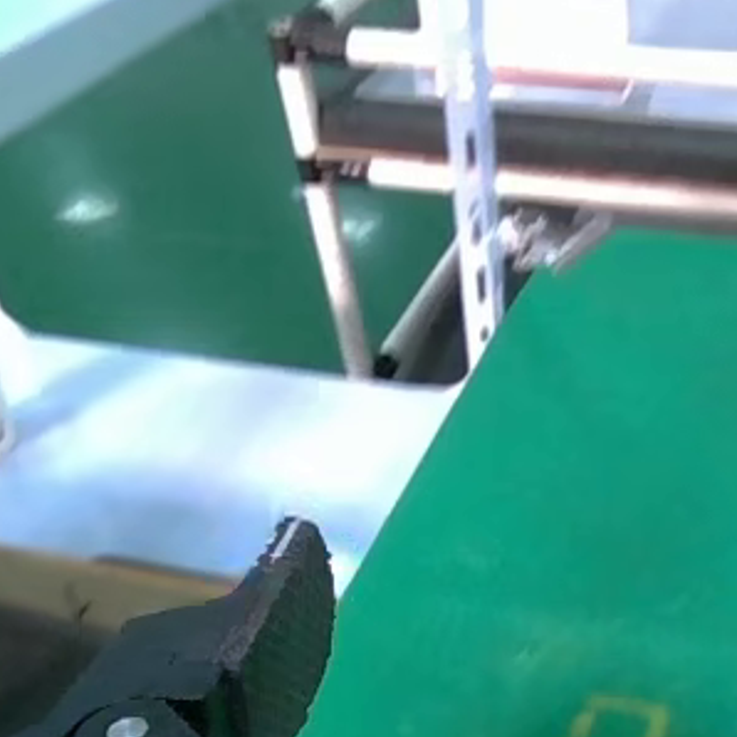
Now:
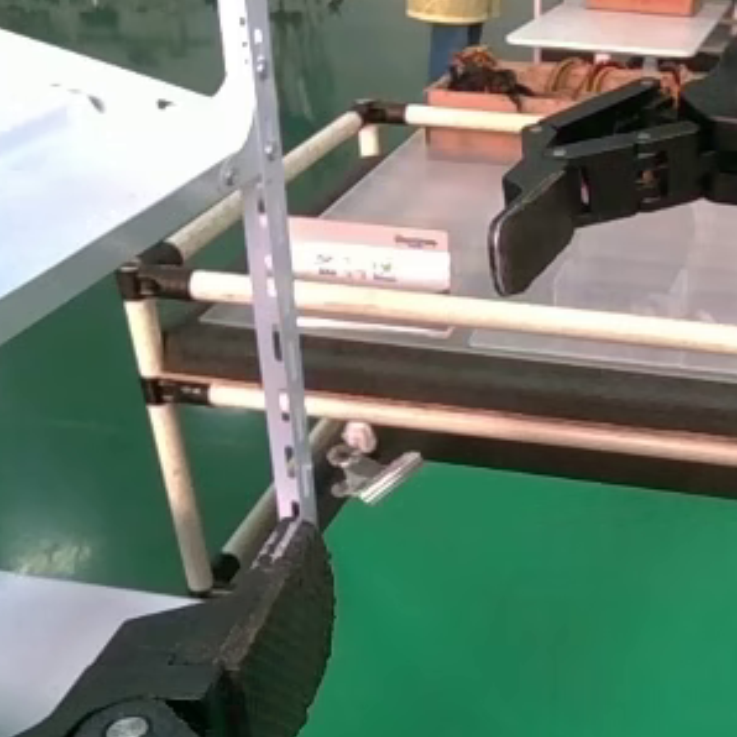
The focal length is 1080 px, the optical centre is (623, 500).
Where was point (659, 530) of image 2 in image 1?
out of view
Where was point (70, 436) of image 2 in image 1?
[212, 249]
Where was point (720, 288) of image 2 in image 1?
out of view
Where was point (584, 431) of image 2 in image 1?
out of view
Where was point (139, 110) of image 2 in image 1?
out of view
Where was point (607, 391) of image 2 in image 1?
out of view
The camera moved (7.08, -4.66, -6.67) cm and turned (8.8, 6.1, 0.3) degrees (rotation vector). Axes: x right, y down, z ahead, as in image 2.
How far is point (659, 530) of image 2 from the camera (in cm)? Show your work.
Match in image 1: out of view, so can't triangulate
Depth: about 80.4 cm
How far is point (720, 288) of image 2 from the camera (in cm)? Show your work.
Match in image 1: out of view, so can't triangulate
Depth: about 117.7 cm
